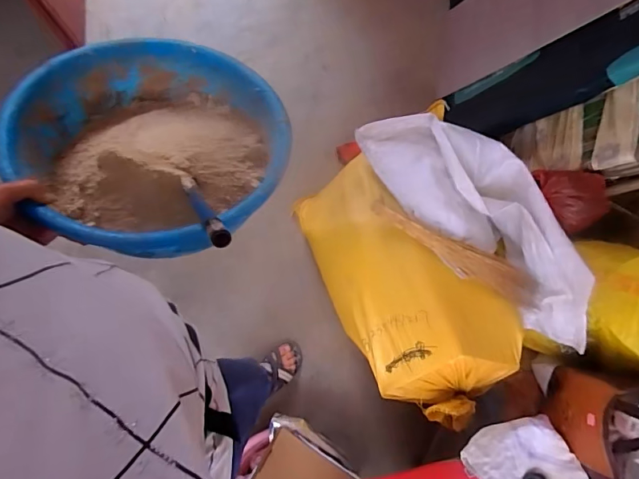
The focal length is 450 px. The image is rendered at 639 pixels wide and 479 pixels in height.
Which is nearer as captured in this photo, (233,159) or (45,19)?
(233,159)

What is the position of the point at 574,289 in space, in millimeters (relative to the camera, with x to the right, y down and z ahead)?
(620, 121, 1047)

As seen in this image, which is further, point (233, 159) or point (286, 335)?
point (286, 335)

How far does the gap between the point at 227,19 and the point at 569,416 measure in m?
1.739

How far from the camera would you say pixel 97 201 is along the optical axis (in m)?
0.627

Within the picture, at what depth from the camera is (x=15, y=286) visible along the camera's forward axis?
28.7cm

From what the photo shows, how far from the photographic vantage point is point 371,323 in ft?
3.863

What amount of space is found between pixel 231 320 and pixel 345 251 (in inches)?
18.05

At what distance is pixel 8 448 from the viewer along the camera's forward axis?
0.210 metres

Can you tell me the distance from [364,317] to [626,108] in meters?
0.892

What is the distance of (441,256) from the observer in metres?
1.118

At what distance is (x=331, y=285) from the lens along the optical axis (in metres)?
1.295

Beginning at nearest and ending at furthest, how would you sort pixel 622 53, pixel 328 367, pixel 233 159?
pixel 233 159 → pixel 622 53 → pixel 328 367

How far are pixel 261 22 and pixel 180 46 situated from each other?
1.126 metres

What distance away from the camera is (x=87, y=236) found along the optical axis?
1.722 ft

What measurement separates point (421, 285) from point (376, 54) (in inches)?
50.07

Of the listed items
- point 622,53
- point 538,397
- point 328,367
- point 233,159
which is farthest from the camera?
point 328,367

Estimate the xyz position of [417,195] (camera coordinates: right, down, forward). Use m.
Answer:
(0.272, -0.120, 1.207)

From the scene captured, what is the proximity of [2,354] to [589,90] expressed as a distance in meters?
1.299

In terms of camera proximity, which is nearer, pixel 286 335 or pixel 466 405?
pixel 466 405

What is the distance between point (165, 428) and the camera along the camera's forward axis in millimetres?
267

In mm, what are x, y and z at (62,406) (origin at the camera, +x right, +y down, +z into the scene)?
(-134, 88, 242)

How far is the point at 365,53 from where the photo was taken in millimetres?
1951
